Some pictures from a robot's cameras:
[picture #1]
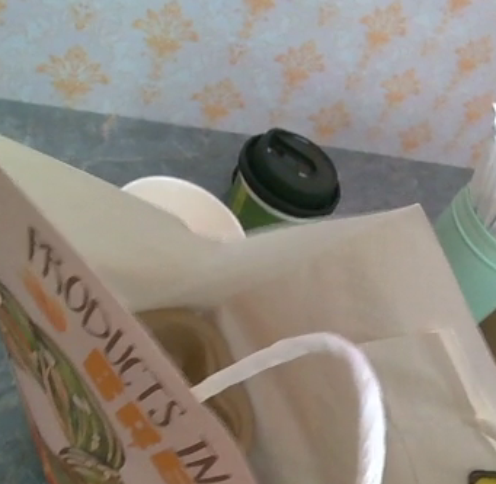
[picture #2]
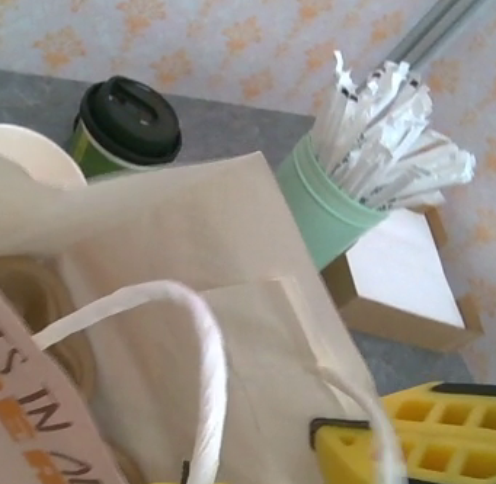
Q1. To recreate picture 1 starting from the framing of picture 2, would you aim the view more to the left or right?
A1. Left.

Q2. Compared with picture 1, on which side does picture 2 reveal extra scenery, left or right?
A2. Right.

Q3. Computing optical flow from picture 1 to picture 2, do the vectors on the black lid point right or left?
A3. Left.

